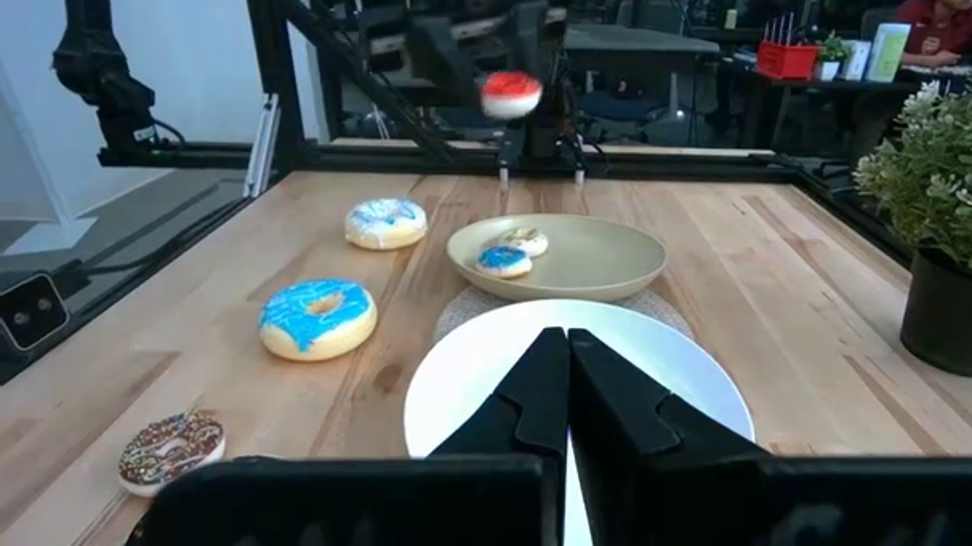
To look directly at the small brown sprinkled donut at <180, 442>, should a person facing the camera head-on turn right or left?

right

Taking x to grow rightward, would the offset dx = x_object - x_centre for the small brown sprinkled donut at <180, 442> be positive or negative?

negative

